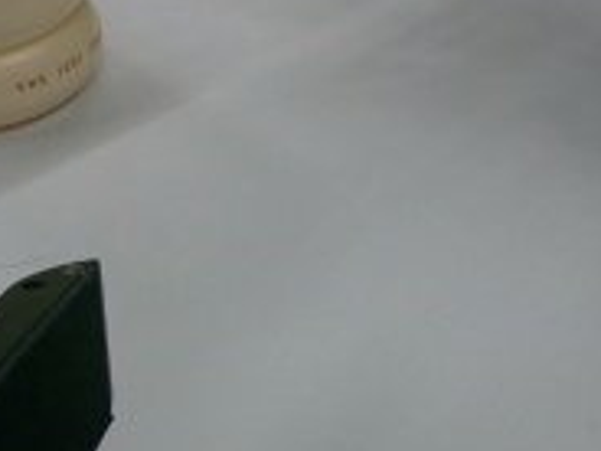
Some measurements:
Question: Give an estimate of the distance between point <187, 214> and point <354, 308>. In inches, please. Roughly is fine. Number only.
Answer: 3

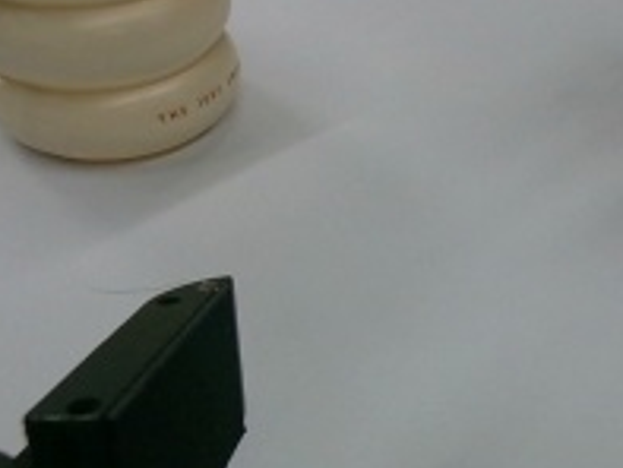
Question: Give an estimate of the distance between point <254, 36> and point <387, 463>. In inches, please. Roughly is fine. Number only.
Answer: 10

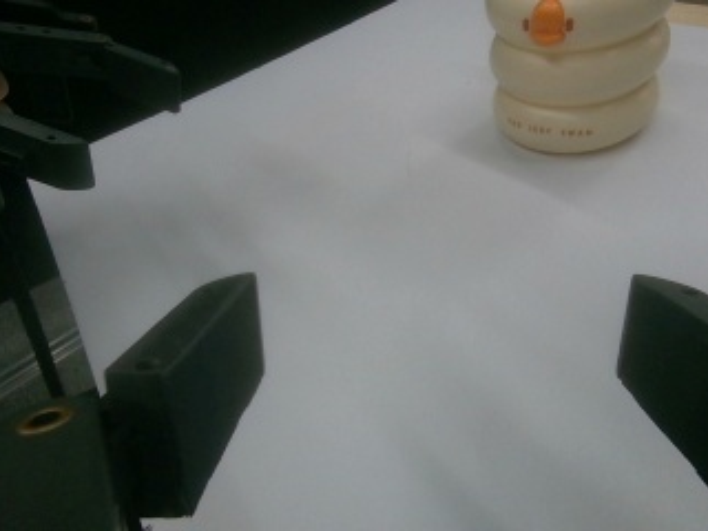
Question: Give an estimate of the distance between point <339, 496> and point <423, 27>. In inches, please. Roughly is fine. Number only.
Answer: 19

